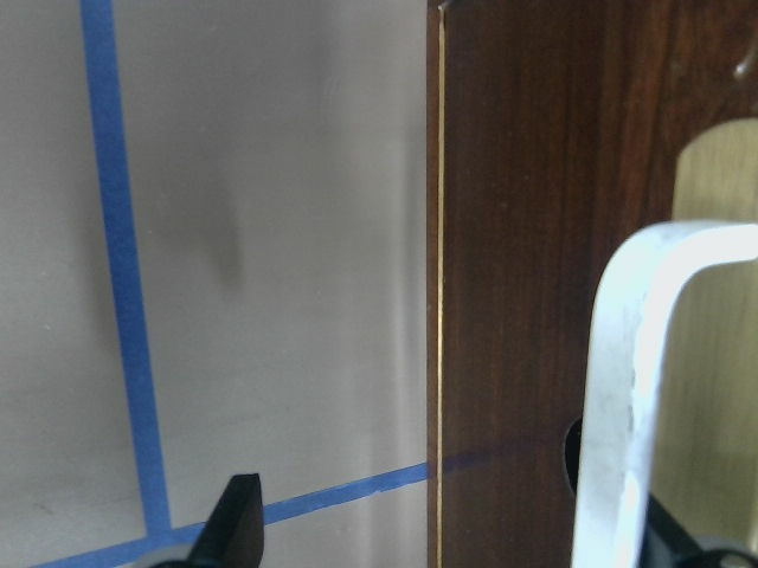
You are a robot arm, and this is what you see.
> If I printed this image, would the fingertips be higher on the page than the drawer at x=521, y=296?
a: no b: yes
a: no
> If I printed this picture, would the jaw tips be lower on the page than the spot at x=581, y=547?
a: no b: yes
a: no
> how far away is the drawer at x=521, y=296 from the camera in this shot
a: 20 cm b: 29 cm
a: 20 cm
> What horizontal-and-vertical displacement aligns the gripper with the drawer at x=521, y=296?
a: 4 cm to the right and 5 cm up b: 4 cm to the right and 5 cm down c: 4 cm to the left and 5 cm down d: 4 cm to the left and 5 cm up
a: 4 cm to the right and 5 cm up
